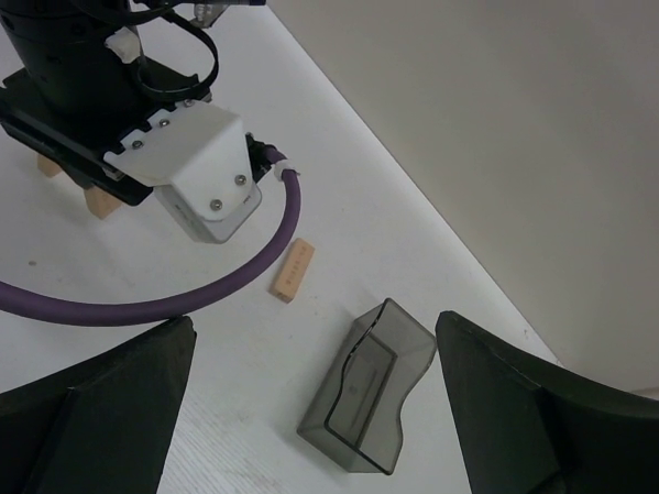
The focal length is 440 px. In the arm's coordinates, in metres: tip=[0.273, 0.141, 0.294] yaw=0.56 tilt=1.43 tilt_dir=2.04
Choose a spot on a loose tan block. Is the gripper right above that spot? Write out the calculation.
Loose tan block: at (292, 270)
Where the gripper would land: (148, 438)
Gap right in the image ≈ 0.113 m
Gap up in the image ≈ 0.180 m
Image right, in the arm's axes = (cos(yaw), sin(yaw)) = (cos(0.56), sin(0.56)) = (0.847, 0.531)
Image up, in the arm's axes = (-sin(yaw), cos(yaw)) = (-0.531, 0.847)
Move = gap right * image right + gap up * image up = 0.113 * (0.847, 0.531) + 0.180 * (-0.531, 0.847) = (0.000, 0.212) m
Goal = tip + move = (0.273, 0.141) + (0.000, 0.212) = (0.273, 0.353) m
Length of the move = sqrt(0.000^2 + 0.212^2) = 0.212 m
Lined up (within 0.02 m)? 0.212 >= 0.02, so no
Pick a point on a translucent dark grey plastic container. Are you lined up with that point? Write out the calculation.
Translucent dark grey plastic container: at (369, 387)
Where the gripper would land: (148, 438)
Gap right in the image ≈ 0.221 m
Gap up in the image ≈ 0.070 m
Image right, in the arm's axes = (cos(yaw), sin(yaw)) = (cos(0.56), sin(0.56)) = (0.847, 0.531)
Image up, in the arm's axes = (-sin(yaw), cos(yaw)) = (-0.531, 0.847)
Move = gap right * image right + gap up * image up = 0.221 * (0.847, 0.531) + 0.070 * (-0.531, 0.847) = (0.150, 0.177) m
Goal = tip + move = (0.273, 0.141) + (0.150, 0.177) = (0.423, 0.318) m
Length of the move = sqrt(0.150^2 + 0.177^2) = 0.232 m
Lined up (within 0.02 m)? 0.232 >= 0.02, so no
